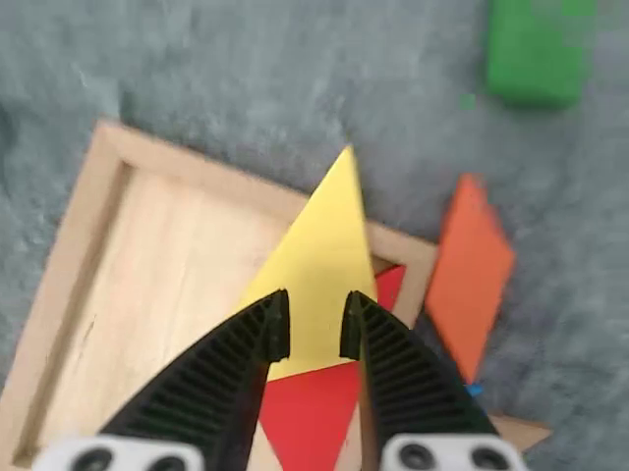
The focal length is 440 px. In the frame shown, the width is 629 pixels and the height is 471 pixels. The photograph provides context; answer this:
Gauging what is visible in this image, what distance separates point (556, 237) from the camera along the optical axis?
17.2 cm

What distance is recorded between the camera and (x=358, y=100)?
0.158m

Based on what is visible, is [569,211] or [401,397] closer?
[401,397]

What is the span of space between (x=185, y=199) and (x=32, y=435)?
95 millimetres

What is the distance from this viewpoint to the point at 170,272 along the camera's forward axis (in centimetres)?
15.3

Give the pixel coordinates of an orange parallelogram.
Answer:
[470,275]

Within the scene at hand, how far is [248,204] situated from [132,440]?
0.288 ft

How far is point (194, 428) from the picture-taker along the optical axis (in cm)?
8.0

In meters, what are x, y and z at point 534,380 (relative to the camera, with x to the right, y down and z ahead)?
(0.082, 0.057, 0.174)

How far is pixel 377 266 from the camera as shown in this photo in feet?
0.534

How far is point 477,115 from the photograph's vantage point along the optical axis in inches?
6.49

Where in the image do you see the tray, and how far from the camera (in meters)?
(89, 205), 0.142 meters

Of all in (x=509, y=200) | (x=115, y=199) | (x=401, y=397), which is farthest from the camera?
(x=509, y=200)

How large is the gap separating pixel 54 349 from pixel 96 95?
0.086 metres

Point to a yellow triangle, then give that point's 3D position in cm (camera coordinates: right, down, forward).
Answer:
(318, 246), at (-0.2, 0.4, 15.3)

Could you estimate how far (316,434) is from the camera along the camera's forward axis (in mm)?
159

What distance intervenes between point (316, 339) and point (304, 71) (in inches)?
3.70

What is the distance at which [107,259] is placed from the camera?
0.494 feet

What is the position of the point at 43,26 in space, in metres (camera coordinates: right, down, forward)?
(-0.092, -0.068, 0.144)

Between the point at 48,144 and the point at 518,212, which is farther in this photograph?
the point at 518,212
